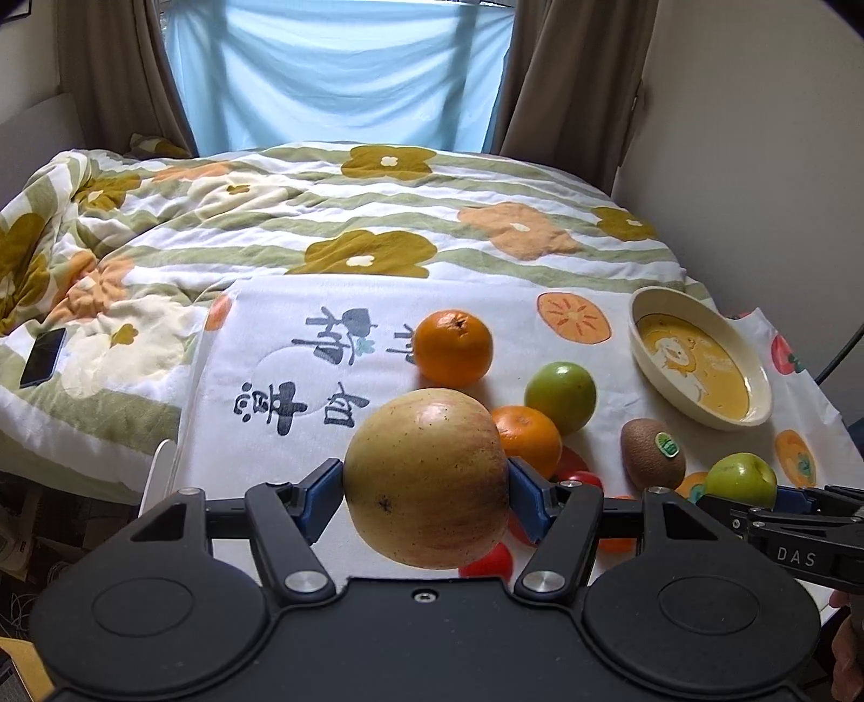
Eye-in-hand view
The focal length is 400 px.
* **camera range to the large yellowish apple near (424, 481):** 117 millimetres.
* **gripper opening for the large yellowish apple near (424, 481):** 53 millimetres.
